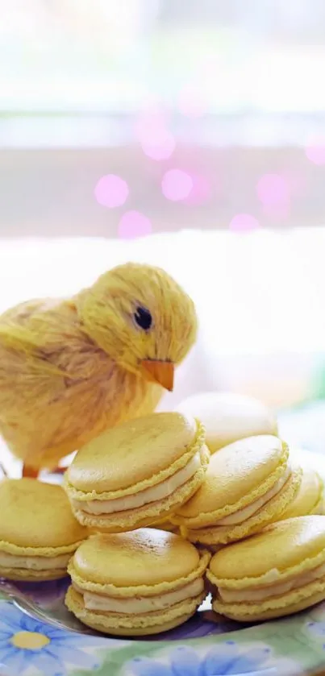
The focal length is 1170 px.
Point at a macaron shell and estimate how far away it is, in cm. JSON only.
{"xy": [131, 620], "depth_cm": 37.3}
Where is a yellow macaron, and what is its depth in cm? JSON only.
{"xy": [136, 582], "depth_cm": 37.0}
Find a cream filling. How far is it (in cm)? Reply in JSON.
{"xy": [143, 495], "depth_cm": 37.9}
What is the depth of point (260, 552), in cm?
37.2
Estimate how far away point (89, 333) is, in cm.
42.3
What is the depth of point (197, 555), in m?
0.386
